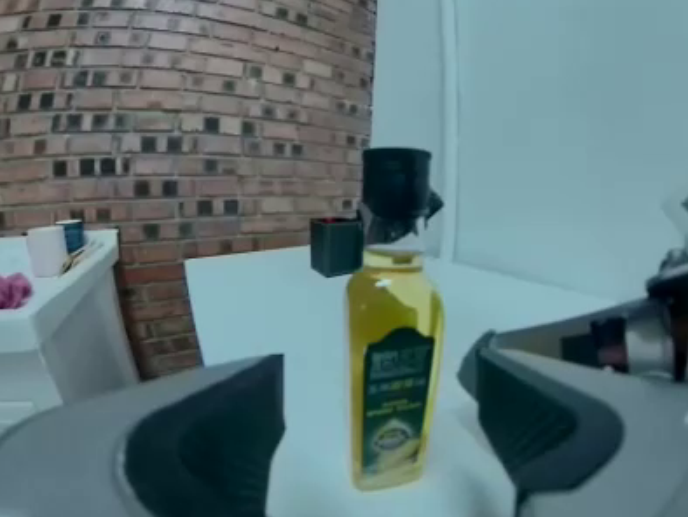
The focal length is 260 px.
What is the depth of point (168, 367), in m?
0.633
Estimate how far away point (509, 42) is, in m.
0.540
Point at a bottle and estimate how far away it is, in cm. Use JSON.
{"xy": [395, 315], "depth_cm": 10.9}
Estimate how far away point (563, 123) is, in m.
0.478
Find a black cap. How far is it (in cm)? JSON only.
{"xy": [395, 173], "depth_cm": 10.9}
